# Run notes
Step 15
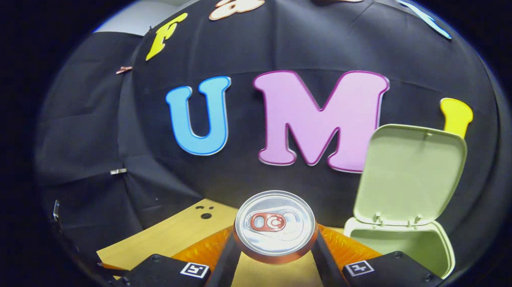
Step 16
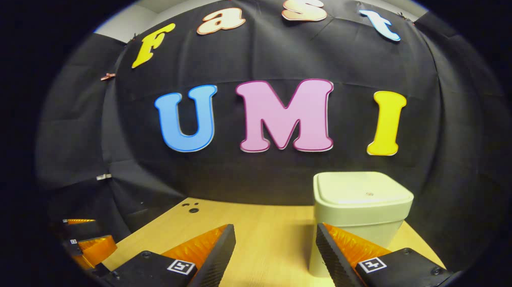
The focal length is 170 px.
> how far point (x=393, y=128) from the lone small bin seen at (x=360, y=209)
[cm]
50.6 cm
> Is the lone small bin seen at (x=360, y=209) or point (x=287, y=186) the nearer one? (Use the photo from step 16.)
It looks like the lone small bin seen at (x=360, y=209) is nearer.
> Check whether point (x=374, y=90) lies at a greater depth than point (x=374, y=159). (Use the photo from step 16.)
no
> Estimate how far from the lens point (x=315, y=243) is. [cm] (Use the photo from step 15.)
9.5 cm, roughly.
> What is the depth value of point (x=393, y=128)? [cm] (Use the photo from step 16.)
47.6 cm, roughly.
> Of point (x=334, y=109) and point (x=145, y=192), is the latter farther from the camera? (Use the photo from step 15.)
yes
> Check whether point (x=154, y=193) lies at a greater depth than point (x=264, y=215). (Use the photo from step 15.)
yes
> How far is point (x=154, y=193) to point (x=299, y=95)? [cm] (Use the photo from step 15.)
Approximately 91.5 cm.
